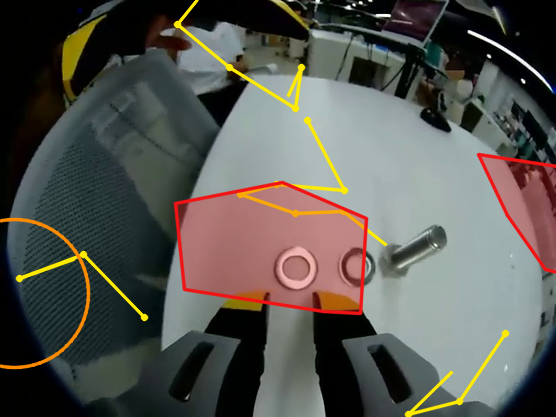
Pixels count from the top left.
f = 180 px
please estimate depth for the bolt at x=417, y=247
10.6 cm.
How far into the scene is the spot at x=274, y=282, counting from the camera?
14.0 cm.
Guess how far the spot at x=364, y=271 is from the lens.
14.6 cm.
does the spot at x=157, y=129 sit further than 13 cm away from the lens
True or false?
True.
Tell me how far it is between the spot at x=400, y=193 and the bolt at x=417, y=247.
10.8 cm.
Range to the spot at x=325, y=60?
146.7 cm.
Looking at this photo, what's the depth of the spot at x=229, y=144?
22.1 cm.
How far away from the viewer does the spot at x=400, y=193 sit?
19.2 cm.
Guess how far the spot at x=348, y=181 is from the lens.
19.6 cm.
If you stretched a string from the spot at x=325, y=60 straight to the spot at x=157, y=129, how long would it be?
210.5 cm.
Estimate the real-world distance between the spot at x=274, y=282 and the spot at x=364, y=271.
7.8 cm.
